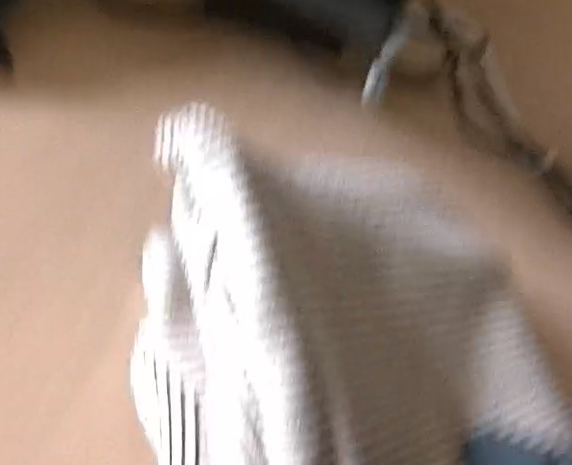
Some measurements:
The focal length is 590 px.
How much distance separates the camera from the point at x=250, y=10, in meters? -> 0.389
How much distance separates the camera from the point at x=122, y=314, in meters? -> 0.216
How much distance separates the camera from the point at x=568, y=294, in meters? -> 0.383
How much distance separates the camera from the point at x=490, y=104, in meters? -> 0.430
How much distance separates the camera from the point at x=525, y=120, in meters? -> 0.445
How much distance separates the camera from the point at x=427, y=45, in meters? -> 0.371
